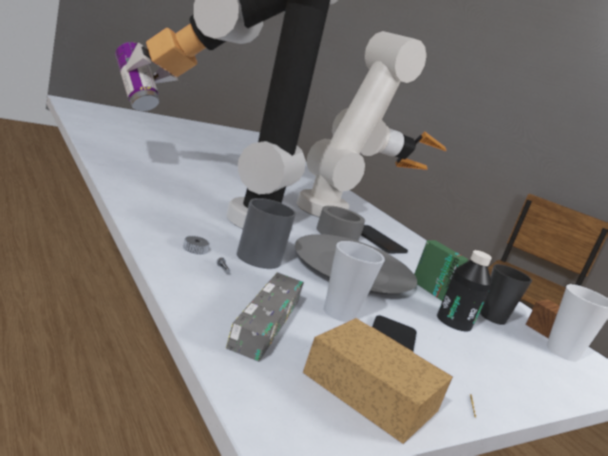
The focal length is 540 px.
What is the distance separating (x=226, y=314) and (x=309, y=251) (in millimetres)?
315

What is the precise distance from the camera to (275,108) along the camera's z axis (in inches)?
40.07

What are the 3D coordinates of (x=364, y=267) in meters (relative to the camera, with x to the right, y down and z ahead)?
(0.087, 0.057, 0.784)

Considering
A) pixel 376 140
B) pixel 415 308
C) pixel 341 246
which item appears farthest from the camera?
pixel 376 140

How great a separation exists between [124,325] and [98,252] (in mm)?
671

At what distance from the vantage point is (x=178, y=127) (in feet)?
5.795

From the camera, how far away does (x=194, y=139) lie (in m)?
1.679

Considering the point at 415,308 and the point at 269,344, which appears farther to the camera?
the point at 415,308

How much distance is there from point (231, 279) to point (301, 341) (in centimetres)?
17.5

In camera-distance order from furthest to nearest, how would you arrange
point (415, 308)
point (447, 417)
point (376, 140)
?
point (376, 140)
point (415, 308)
point (447, 417)

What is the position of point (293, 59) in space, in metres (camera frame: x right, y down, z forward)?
(-0.020, -0.306, 0.987)

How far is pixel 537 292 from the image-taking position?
2.637 metres

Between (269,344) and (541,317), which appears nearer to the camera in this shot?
(269,344)

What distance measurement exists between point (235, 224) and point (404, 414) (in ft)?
1.908

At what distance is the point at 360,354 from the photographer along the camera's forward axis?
0.640 metres

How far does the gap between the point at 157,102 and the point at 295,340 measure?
658 millimetres

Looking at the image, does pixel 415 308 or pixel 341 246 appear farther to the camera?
pixel 415 308

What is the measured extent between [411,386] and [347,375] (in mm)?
74

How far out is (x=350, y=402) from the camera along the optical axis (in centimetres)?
63.0

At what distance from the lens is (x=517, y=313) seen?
106.0 centimetres

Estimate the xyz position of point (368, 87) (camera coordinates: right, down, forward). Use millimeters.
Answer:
(147, -321, 1248)

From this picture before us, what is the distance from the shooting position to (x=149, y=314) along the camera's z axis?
235.3 centimetres

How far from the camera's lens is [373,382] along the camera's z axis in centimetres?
60.8
